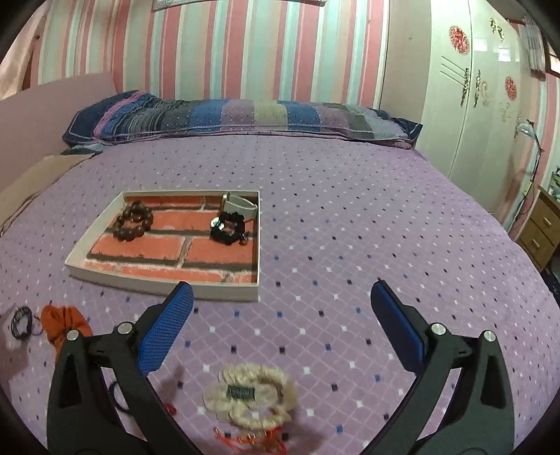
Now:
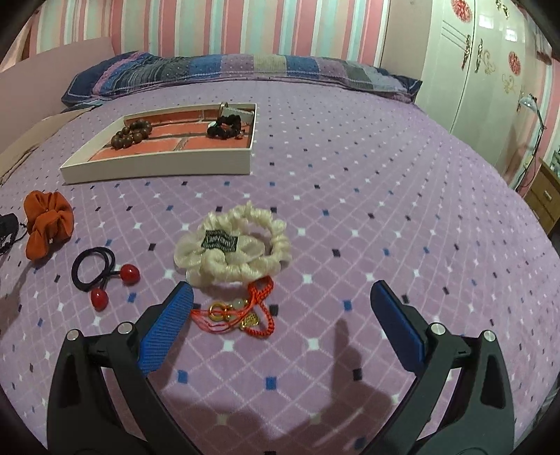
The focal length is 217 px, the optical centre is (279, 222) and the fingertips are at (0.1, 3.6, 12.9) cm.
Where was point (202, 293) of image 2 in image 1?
[230, 425]
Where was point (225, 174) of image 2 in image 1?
[234, 300]
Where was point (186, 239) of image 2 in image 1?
[211, 387]
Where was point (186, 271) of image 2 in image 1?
[215, 411]
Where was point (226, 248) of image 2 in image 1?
[247, 398]
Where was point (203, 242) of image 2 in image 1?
[227, 393]
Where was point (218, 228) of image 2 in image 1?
[238, 383]
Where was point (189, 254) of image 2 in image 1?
[216, 400]
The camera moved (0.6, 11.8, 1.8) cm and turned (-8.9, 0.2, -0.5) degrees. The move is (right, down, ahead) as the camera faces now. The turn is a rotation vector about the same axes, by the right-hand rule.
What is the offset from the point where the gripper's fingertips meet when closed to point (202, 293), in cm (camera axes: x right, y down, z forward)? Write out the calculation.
Match in image 1: (230, 425)
Lens distortion: too large to triangulate
Estimated depth ≈ 14.1 cm
Right of the camera ≈ -5.4 cm
Down from the camera ≈ 5.0 cm
Offset = (right, down, depth) - fingertips = (-5.4, 5.0, 14.1) - (0.1, 3.6, 12.9) = (-5.5, 1.4, 1.2) cm
Between the fingers? no
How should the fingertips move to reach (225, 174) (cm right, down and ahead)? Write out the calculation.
Match in image 1: (234, 300)
Lens distortion: too large to triangulate
Estimated depth ≈ 25.8 cm
Right of the camera ≈ -6.6 cm
Down from the camera ≈ -6.0 cm
Offset = (right, down, depth) - fingertips = (-6.6, -6.0, 25.8) - (0.1, 3.6, 12.9) = (-6.7, -9.6, 12.9) cm
Between the fingers? no
